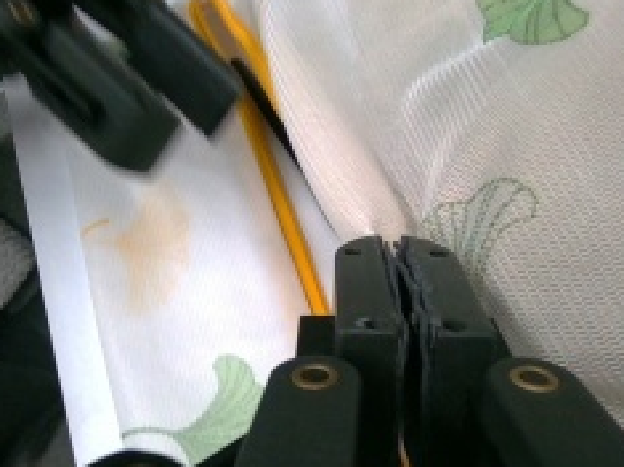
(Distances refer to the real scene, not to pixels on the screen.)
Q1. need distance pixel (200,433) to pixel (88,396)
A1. 46 millimetres.

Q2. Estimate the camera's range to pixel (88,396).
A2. 200 millimetres.

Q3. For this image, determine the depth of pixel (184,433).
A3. 184 millimetres.

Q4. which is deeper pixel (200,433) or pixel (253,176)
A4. Pixel (253,176).

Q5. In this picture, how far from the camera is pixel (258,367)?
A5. 187 millimetres.

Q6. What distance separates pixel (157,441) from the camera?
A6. 186 millimetres.

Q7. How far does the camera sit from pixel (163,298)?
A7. 207 millimetres.

